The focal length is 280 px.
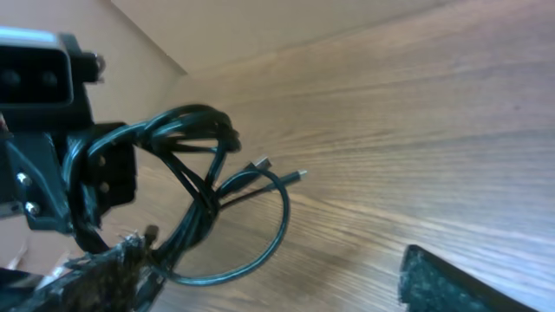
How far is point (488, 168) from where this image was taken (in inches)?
12.27

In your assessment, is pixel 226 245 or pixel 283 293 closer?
pixel 283 293

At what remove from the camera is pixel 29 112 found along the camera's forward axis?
18.3 centimetres

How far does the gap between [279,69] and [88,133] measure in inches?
20.79

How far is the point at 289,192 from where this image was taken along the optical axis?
1.511 ft

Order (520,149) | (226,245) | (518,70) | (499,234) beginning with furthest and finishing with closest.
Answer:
(226,245)
(518,70)
(520,149)
(499,234)

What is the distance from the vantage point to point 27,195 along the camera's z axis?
0.598 ft

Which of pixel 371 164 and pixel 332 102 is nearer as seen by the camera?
pixel 371 164

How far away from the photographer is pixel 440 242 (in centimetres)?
30.3

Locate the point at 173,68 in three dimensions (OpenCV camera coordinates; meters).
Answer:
(-0.378, -0.321, 1.036)

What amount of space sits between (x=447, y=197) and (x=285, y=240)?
219 mm

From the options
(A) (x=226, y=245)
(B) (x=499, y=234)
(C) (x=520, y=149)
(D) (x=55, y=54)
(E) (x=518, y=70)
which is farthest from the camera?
(A) (x=226, y=245)

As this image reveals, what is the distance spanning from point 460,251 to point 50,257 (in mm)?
988

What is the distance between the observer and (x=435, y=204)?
324mm

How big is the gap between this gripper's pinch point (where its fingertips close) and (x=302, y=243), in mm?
319

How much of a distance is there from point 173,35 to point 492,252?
3.022 feet

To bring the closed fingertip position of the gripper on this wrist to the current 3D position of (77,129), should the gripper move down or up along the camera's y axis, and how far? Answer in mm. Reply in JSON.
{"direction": "up", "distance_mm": 53}

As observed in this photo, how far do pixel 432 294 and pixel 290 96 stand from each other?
538mm

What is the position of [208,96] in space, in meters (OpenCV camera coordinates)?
(-0.193, -0.169, 0.816)

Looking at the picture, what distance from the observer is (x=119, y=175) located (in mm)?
223

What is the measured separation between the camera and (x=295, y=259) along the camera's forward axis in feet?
1.282

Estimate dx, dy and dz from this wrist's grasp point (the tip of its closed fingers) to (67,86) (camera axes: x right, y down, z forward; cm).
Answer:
(-14.1, -8.1, 9.4)

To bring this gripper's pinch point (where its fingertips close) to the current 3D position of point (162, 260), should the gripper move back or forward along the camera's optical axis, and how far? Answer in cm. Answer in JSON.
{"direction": "forward", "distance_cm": 11.1}

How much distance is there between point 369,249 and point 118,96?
2.942ft

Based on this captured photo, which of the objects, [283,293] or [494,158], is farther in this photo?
[283,293]

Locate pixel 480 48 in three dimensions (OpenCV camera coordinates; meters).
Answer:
(0.290, -0.149, 0.393)

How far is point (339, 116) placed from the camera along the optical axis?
1.579 ft
